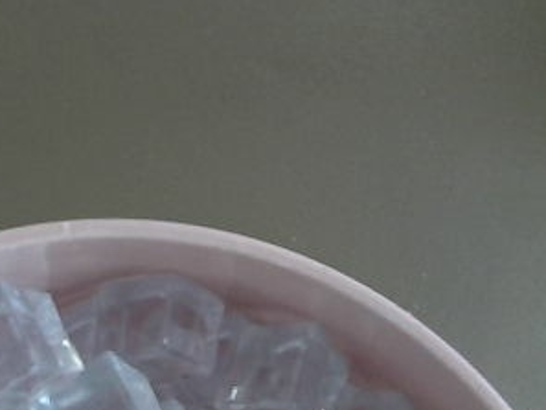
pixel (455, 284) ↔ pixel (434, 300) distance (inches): 0.3
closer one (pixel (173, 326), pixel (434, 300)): pixel (173, 326)
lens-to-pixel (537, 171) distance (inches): 11.4
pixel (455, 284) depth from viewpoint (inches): 11.0
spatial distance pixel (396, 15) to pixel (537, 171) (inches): 2.7
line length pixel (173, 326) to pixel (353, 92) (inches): 4.4
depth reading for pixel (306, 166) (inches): 10.8
